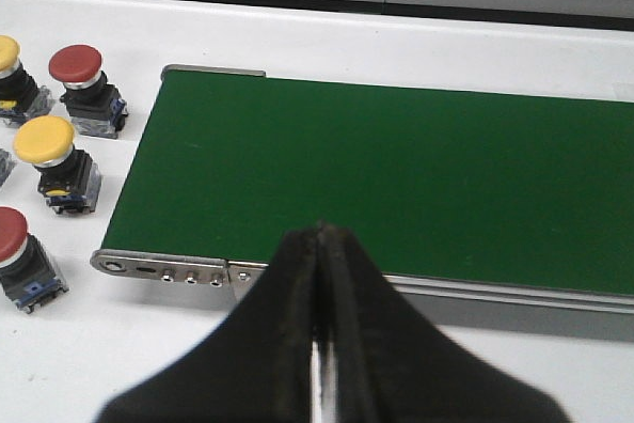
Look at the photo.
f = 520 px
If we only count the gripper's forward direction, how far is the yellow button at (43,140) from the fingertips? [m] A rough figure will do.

0.23 meters ahead.

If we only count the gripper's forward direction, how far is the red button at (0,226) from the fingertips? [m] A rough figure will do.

0.18 meters ahead.

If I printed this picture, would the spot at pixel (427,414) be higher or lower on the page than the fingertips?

In the picture, the spot at pixel (427,414) appears lower than the fingertips.

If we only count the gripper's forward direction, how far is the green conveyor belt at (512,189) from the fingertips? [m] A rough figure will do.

0.21 meters ahead.

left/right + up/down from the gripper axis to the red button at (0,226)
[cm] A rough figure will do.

The sideways and vertical offset from the gripper's axis to the red button at (0,226) is 18 centimeters left and 8 centimeters down.

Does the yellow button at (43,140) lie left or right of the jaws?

The answer is left.

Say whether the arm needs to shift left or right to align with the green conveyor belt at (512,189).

My answer: right.

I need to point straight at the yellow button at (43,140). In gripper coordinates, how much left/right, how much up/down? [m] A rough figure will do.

The in-plane displacement from the gripper axis to the yellow button at (43,140) amounts to 0.17 meters left and 0.05 meters down.

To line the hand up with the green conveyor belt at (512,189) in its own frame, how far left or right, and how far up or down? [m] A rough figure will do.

The gripper should go 0.13 meters right and 0.07 meters down.

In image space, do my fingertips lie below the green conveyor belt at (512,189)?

Yes.

